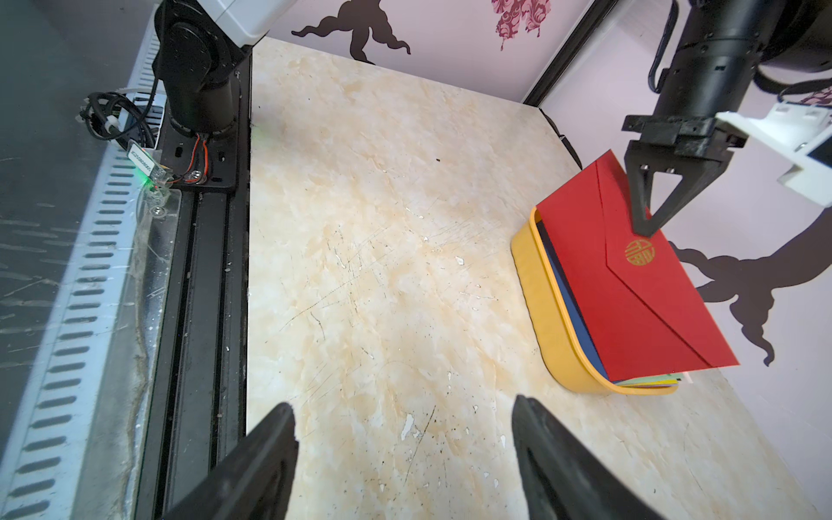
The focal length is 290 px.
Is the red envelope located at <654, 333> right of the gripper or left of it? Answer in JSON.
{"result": "right"}
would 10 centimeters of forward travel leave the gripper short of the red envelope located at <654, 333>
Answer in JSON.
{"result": true}
